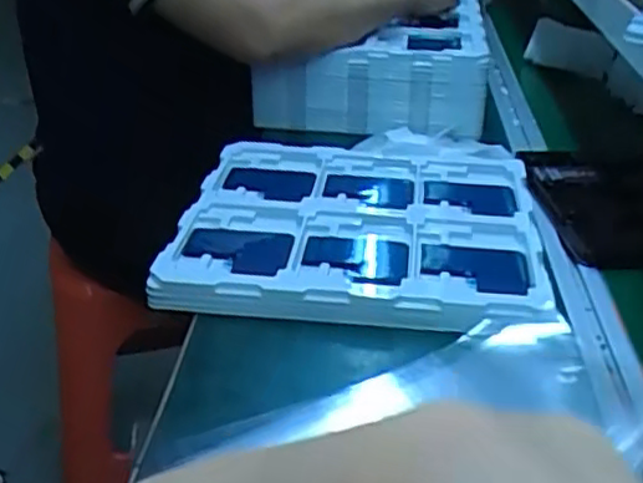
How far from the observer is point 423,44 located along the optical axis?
1071 mm

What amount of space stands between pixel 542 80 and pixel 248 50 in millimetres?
552

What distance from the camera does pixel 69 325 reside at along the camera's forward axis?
4.041 ft

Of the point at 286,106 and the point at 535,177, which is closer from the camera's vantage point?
the point at 535,177

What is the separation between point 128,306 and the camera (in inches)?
44.61

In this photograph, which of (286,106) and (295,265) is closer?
(295,265)

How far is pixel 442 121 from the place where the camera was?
3.293 ft

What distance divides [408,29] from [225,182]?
0.422 meters

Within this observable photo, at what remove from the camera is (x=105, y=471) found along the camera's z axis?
1311 mm

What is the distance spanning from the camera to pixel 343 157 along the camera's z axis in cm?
83.5

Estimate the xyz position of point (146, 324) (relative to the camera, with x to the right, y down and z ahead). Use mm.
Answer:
(-252, 119, 1117)

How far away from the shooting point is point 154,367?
3.786ft

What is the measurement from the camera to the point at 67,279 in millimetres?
1171

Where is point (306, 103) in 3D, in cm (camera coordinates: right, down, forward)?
(-1.9, -18.0, 100.3)

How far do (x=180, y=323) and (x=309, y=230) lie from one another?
41.0cm

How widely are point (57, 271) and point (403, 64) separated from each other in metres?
0.606

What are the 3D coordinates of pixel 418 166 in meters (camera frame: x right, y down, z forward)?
(0.106, -0.082, 0.829)

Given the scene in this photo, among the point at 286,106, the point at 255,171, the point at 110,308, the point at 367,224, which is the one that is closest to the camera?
the point at 367,224

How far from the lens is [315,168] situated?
840mm

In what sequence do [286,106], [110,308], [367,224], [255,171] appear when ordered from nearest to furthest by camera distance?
1. [367,224]
2. [255,171]
3. [286,106]
4. [110,308]

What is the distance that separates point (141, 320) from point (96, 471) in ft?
1.203

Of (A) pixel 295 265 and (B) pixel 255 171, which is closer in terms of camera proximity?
(A) pixel 295 265

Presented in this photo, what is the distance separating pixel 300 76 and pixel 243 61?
75 millimetres
